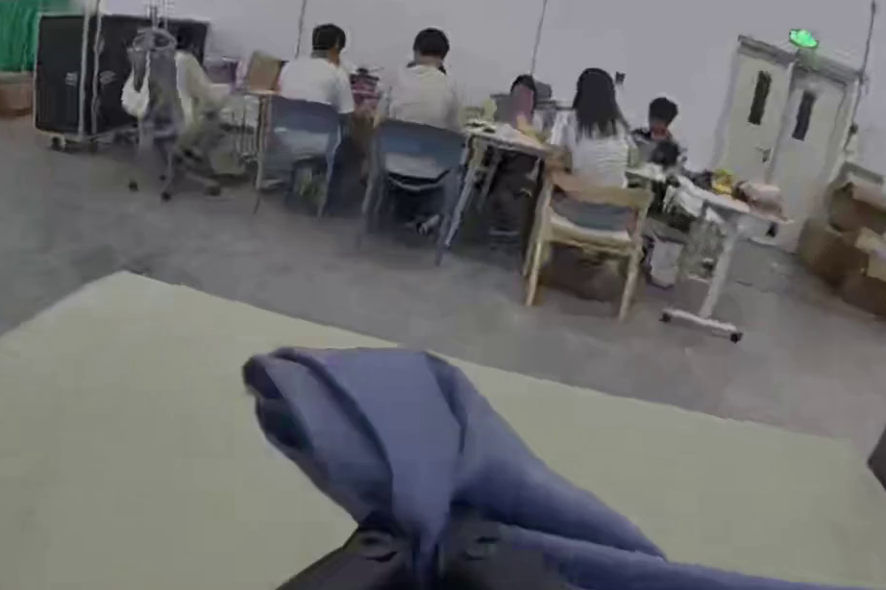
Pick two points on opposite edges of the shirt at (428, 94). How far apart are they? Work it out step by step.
True size ~ 38.7 cm
Edges: (386, 88), (457, 99)
Size in pixels = sqrt((457 - 386)**2 + (99 - 88)**2) = 72 px
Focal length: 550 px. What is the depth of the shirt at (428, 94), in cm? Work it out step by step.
Distance = focal length * true size / size in pixels = 550 * 38.7 / 72 = 295.6 cm
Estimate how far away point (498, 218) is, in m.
4.228
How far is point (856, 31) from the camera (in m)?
4.275
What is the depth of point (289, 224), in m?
3.381
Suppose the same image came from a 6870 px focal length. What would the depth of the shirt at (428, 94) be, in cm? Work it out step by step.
Distance = focal length * true size / size in pixels = 6870 * 38.7 / 72 = 3692.6 cm
